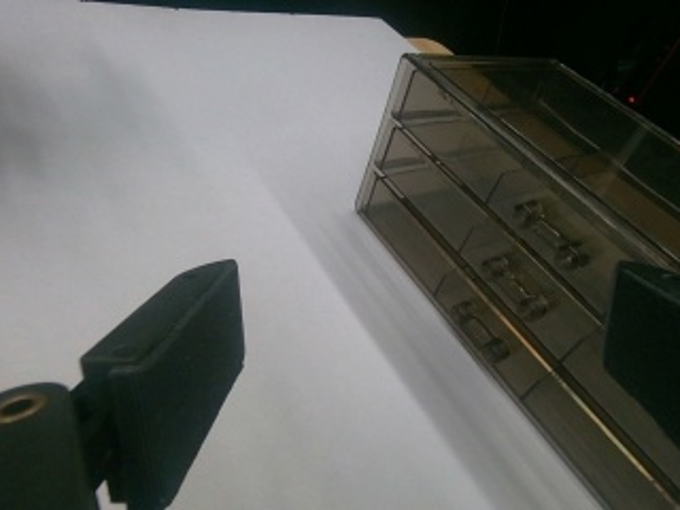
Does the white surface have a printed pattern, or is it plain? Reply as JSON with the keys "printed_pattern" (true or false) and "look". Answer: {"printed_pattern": false, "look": "plain white with soft grey shadows"}
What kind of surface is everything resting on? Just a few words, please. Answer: A plain white surface
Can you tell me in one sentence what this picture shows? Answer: A smoky, see-through set of three small drawers sits on a white surface, with the dark jaws of a gripper reaching in from the left and right.
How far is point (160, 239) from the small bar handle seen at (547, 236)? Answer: approx. 191 millimeters
